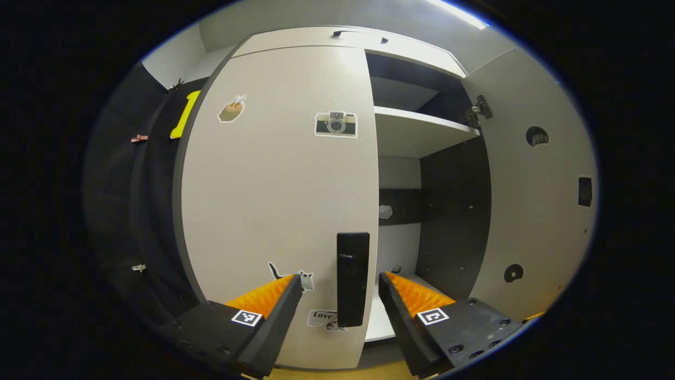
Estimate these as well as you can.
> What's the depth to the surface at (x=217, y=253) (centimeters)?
16.7 cm
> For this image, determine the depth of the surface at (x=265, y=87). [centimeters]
18.7 cm
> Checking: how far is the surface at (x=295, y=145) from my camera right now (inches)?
7.3 in
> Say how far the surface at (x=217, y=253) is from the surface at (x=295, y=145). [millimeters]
181 mm
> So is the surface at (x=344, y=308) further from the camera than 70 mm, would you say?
yes
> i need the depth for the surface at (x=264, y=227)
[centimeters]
17.7 cm
